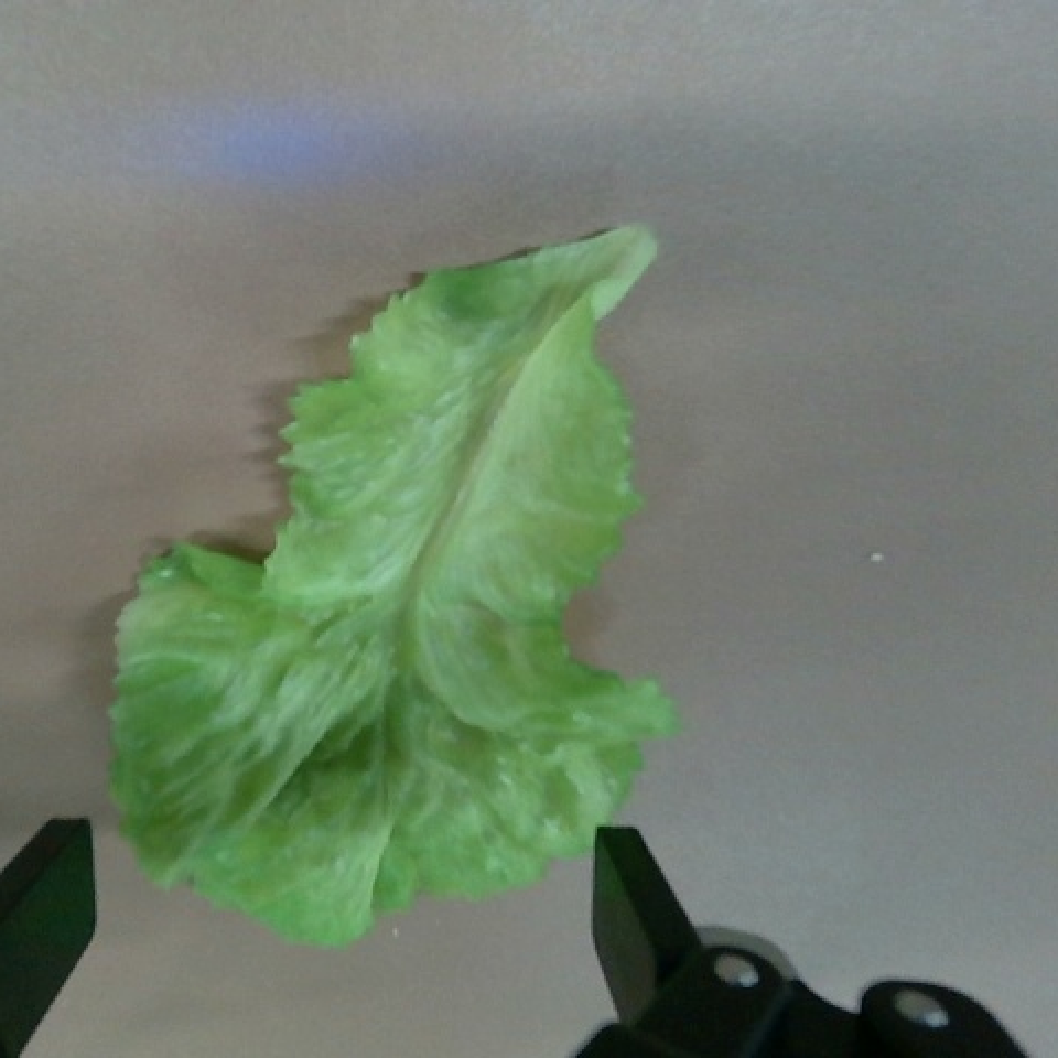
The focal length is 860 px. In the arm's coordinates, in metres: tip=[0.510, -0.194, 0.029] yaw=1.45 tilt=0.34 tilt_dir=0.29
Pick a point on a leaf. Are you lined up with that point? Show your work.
Leaf: at (360, 721)
Where the gripper would land: (340, 763)
Error right in the picture ≈ 0.005 m
Error up in the picture ≈ 0.010 m
Picture right, in the arm's axes = (cos(yaw), sin(yaw)) = (cos(1.45), sin(1.45)) = (0.121, 0.993)
Picture up, in the arm's axes = (-sin(yaw), cos(yaw)) = (-0.993, 0.121)
Move = error right × picture right + error up × picture up = 0.005 × (0.121, 0.993) + 0.010 × (-0.993, 0.121) = (-0.009, 0.006) m
New position = tip + move = (0.510, -0.194) + (-0.009, 0.006) = (0.501, -0.188) m
Length of the move = √((-0.009)² + 0.006²) = 0.011 m
Lined up (within 0.02 m)? 0.011 < 0.02, so yes
